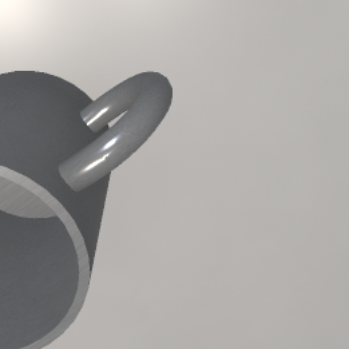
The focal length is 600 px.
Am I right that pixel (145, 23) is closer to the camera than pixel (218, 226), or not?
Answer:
Yep.
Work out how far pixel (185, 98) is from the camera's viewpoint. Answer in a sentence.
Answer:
The camera is 245 mm from pixel (185, 98).
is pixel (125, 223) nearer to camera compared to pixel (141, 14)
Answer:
Nope.
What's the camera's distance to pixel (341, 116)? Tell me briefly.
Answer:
Looks like 249 mm.
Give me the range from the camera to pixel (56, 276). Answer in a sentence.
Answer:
The depth is 211 mm.
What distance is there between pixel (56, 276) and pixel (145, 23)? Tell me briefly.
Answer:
Roughly 101 mm.
